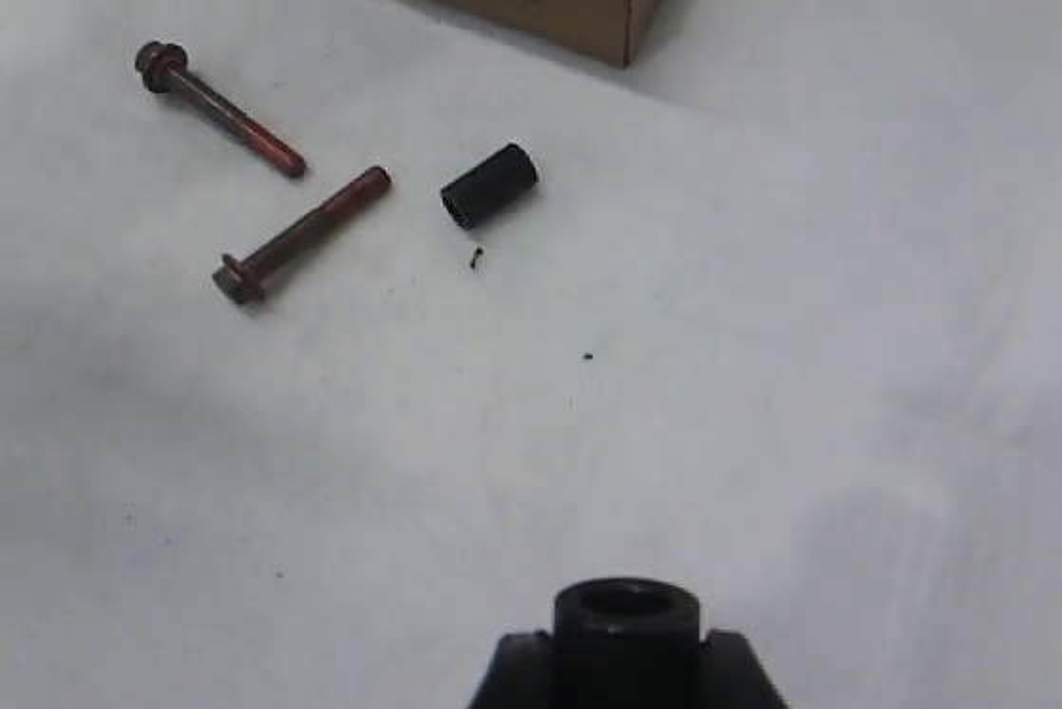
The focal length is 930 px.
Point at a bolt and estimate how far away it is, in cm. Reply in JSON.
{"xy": [242, 276], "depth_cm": 32.3}
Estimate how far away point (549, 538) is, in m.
0.317
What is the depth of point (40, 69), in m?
0.352
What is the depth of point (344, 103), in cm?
35.3
